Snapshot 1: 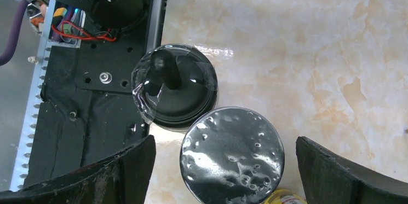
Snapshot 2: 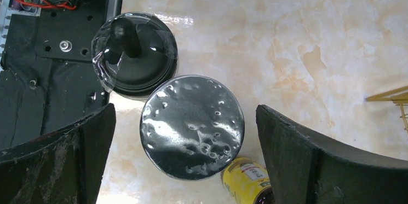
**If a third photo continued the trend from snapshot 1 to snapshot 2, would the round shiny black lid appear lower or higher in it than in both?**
higher

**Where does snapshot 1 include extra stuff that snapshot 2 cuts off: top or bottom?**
top

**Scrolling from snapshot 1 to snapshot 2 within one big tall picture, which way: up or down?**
down

